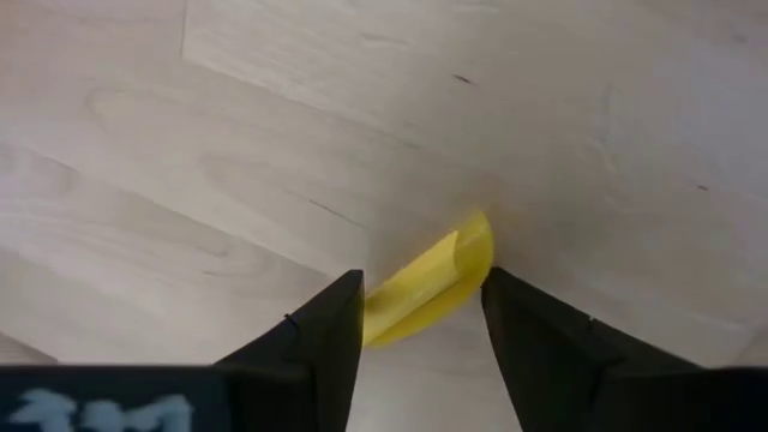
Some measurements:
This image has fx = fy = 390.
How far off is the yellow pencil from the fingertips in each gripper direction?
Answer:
right: 0.000 meters, then up: 0.007 meters, then back: 0.009 meters
